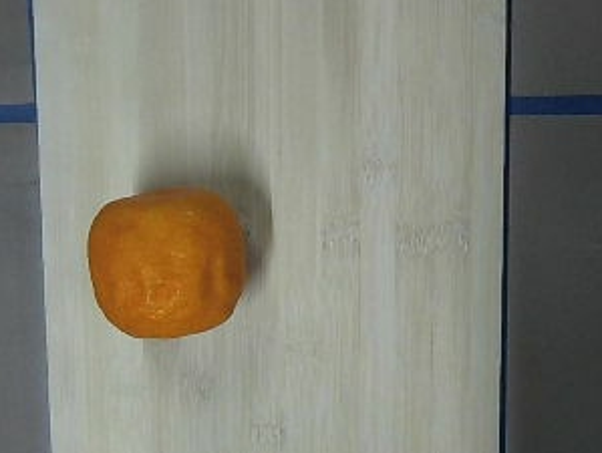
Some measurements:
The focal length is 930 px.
How far is the surface at 127,25 from me, looking through this camera, in cm? Leave out the unit. 48.6
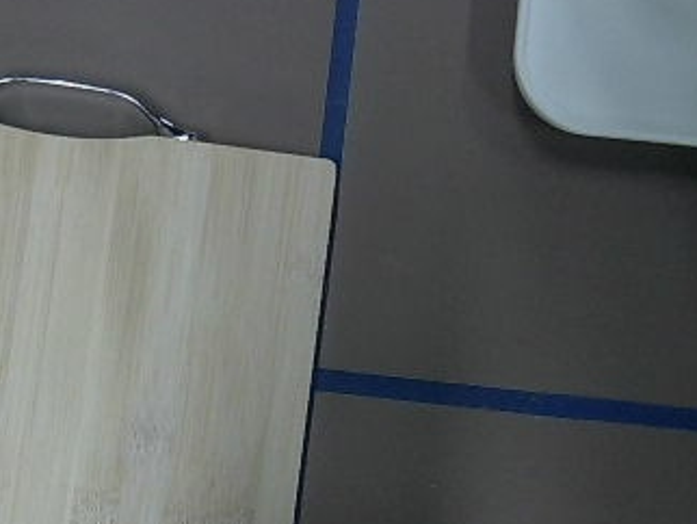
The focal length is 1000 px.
How far is the surface at 24,403 from me, looking through this camera, in cm? Leave out the unit. 40.7
